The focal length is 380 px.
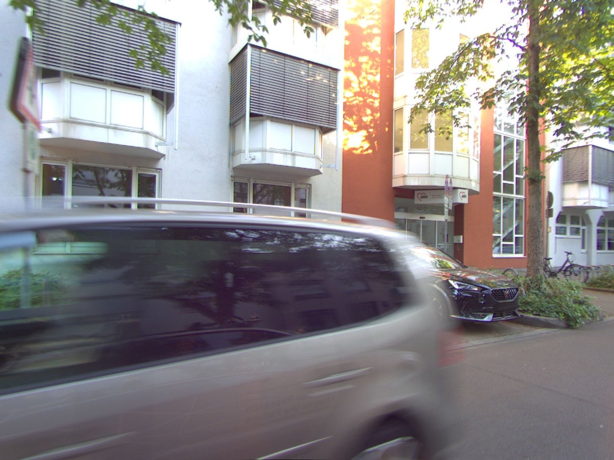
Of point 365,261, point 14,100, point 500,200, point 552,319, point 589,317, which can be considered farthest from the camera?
point 500,200

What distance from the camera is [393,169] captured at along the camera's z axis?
568 inches

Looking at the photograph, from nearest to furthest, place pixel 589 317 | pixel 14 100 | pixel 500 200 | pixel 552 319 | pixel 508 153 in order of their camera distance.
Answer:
pixel 14 100 < pixel 552 319 < pixel 589 317 < pixel 508 153 < pixel 500 200

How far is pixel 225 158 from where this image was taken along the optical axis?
10.7m

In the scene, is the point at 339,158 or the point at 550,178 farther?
the point at 550,178

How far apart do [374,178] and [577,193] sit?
42.8 ft

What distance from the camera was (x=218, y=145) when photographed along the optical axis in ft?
34.8

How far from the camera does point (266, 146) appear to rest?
33.2 ft

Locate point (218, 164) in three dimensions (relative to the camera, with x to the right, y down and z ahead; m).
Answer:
(-2.52, -1.78, 10.60)

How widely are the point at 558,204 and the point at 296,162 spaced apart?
1724 centimetres

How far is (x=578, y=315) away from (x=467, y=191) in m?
9.33

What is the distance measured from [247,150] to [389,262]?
339 inches

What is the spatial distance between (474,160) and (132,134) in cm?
1280

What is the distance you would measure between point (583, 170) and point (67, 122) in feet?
73.8

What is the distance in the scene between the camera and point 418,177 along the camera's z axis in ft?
46.1

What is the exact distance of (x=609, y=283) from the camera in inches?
510

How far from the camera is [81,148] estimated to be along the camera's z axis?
8.75m

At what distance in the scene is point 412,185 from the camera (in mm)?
14933

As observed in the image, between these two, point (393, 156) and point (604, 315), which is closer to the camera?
point (604, 315)

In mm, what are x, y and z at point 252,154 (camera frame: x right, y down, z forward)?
(-1482, -1962, 10119)

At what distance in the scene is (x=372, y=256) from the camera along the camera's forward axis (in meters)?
2.03

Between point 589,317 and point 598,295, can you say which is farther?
point 598,295

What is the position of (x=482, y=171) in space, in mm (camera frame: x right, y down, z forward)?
(7986, -2563, 17708)
